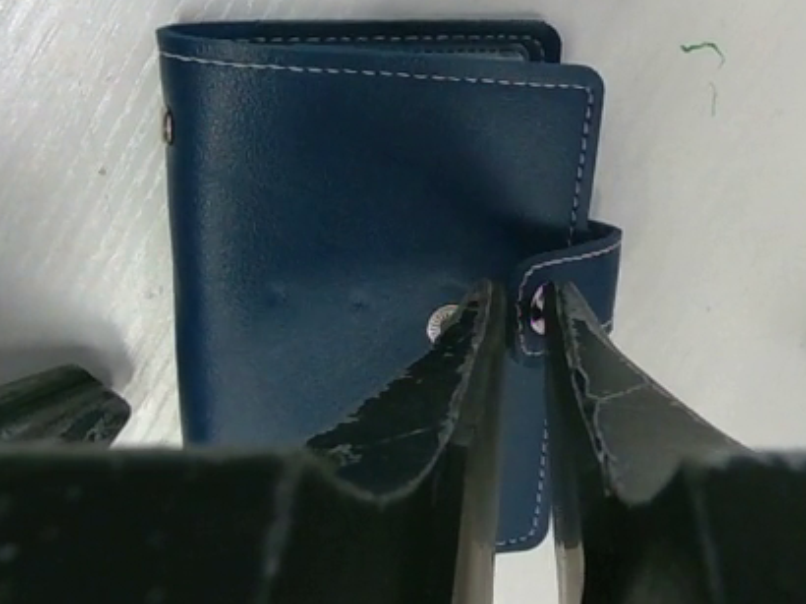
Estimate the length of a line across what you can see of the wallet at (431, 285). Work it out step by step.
Physical size ≈ 8.1 cm
Endpoints: (176, 287), (614, 284)
Size in pixels = √((614 − 176)² + (287 − 284)²) = 438 px
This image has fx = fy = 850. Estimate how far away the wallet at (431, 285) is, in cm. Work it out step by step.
Distance from the camera = focal length × physical size / size in pixels = 850 × 8.1 / 438 = 15.7 cm
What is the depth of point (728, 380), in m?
0.216
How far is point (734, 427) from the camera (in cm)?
22.2
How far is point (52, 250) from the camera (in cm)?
15.3
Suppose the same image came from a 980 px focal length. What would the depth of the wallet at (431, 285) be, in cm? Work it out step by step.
Distance from the camera = focal length × physical size / size in pixels = 980 × 8.1 / 438 = 18.1 cm
